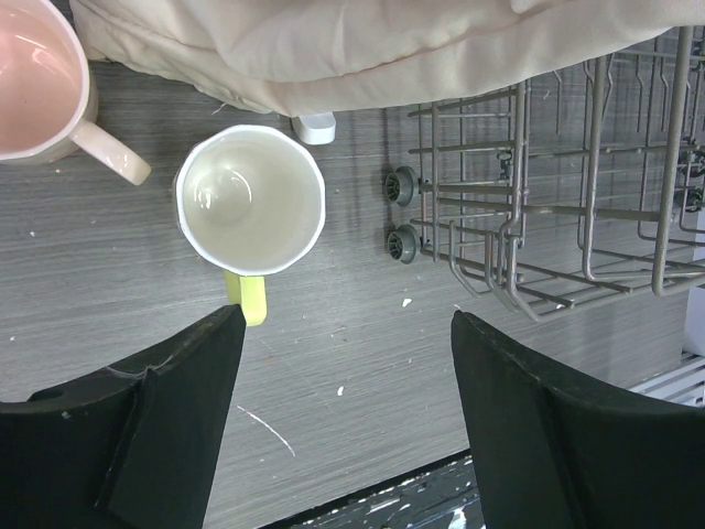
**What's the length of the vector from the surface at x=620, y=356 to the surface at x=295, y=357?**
19.1 in

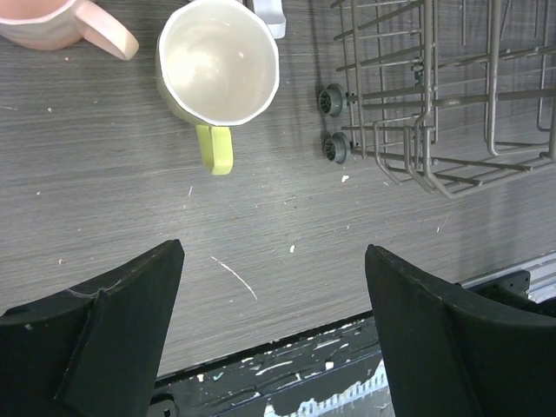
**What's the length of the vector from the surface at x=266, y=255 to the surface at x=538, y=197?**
19.5 in

